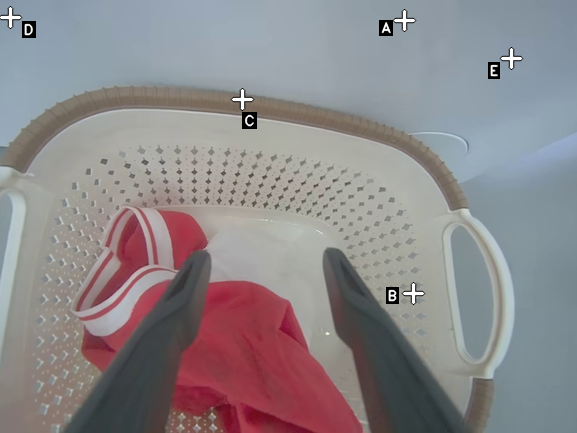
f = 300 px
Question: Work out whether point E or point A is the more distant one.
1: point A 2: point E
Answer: 2

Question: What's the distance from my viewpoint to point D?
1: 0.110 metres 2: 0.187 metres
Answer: 1

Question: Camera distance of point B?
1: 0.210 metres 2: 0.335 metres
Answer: 1

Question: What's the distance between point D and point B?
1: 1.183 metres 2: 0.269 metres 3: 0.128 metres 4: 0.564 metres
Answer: 2

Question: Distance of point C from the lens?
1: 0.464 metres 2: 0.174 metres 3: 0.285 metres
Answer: 2

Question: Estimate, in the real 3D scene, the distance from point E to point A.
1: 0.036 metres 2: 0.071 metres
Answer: 2

